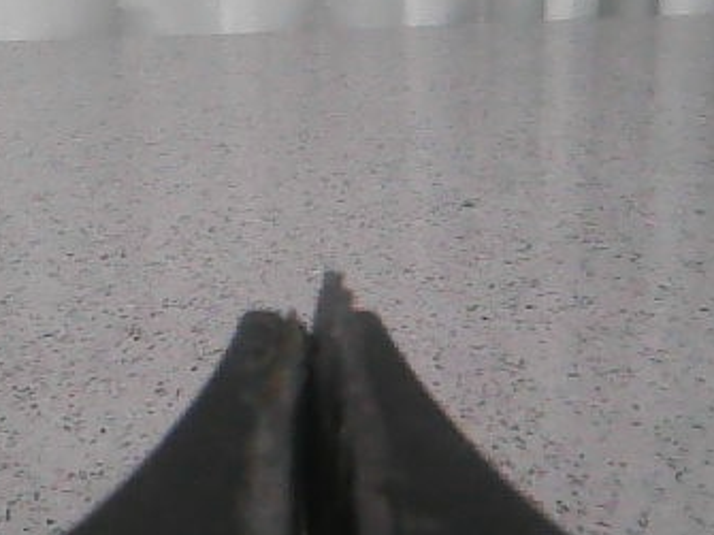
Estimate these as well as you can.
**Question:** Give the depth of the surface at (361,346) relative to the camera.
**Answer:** It's 11.0 cm away.

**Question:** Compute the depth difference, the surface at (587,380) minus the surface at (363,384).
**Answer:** By about 21.4 cm.

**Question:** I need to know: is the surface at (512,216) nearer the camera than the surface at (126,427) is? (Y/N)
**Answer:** N.

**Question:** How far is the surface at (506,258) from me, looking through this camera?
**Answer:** About 38.9 cm from the camera.

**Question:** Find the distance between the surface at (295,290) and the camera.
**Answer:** I'd estimate 36.8 cm.

